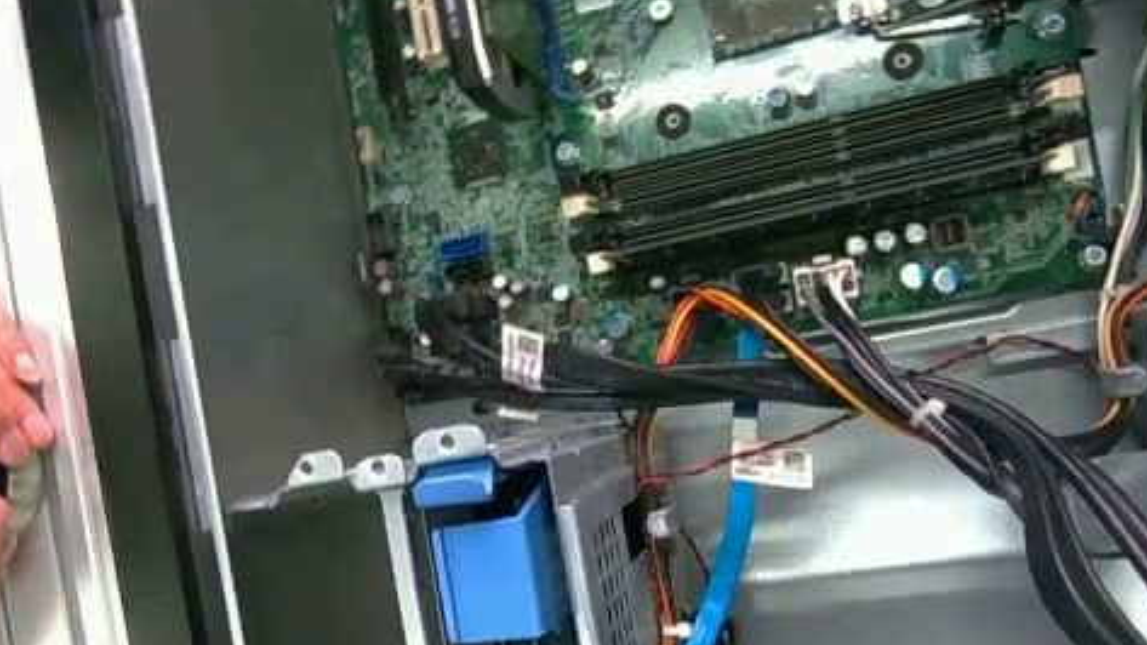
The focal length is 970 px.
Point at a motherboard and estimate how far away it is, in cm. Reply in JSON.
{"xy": [663, 56], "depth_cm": 33.2}
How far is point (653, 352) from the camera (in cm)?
33.8
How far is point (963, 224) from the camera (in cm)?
29.9
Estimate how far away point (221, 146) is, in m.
0.27
